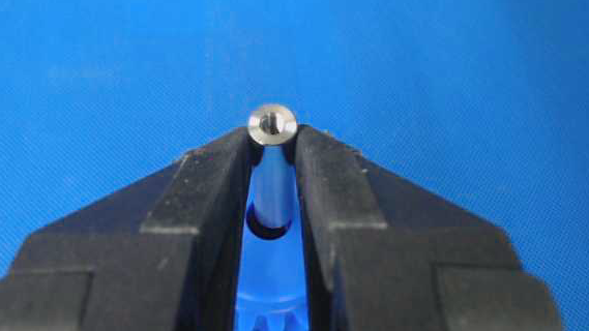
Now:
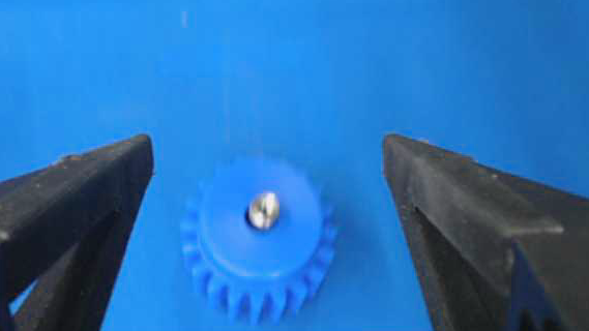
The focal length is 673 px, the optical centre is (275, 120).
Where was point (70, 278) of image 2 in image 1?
on the gripper
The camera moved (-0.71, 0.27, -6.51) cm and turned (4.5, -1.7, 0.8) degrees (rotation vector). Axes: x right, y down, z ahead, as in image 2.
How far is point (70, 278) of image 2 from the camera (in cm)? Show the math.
Same point in image 1: it moves with the camera, so can't triangulate
Estimated depth ≈ 12.1 cm
